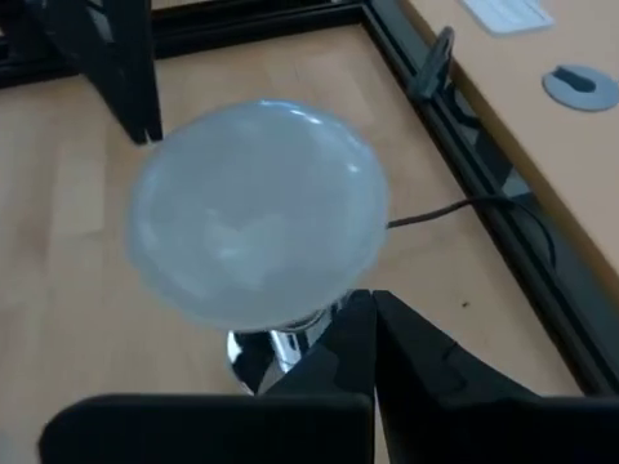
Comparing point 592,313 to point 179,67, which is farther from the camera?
point 179,67

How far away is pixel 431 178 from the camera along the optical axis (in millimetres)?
363

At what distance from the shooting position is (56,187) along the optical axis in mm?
384

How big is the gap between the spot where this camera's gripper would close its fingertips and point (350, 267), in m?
0.021

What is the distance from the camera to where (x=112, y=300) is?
1.030ft

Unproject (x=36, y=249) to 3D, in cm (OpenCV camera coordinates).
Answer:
(-21.8, 1.4, 34.5)

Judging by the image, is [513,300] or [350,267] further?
[513,300]

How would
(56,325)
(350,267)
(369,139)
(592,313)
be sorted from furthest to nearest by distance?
(369,139), (56,325), (592,313), (350,267)

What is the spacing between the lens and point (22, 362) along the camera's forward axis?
0.291 m

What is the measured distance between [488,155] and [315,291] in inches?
11.43

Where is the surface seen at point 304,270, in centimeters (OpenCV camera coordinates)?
(-0.1, 1.1, 12.7)

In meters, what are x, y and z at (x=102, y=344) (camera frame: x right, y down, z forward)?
(-0.142, 0.078, 0.294)

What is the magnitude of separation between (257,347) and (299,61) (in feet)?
1.097

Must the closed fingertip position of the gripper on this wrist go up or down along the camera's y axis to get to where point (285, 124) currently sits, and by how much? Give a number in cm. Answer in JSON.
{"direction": "up", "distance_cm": 5.3}

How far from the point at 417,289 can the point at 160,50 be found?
15.44 inches

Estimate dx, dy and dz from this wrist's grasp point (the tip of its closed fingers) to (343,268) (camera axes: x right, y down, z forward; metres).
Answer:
(-0.006, -0.008, 0.018)

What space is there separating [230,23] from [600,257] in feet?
1.471

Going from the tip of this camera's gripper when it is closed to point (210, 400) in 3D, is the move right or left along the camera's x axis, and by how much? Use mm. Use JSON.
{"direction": "left", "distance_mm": 24}

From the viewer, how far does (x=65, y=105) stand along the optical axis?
1.480 feet

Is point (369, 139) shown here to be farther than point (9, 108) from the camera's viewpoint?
No

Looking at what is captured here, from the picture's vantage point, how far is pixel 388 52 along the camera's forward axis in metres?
0.447

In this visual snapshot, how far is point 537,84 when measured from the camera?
0.427m

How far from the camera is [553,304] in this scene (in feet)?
0.909

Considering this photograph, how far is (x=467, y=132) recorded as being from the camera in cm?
37.4

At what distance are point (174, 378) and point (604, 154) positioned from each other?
400 millimetres

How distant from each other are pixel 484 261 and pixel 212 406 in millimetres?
309

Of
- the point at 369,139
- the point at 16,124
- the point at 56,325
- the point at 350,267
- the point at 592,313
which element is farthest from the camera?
the point at 16,124
